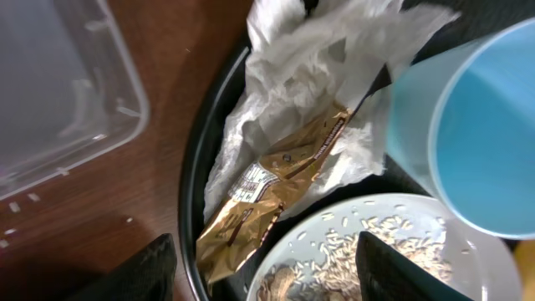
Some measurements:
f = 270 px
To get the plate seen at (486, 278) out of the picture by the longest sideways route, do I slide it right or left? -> Left.
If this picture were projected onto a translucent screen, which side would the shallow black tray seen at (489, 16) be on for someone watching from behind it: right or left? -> Left.
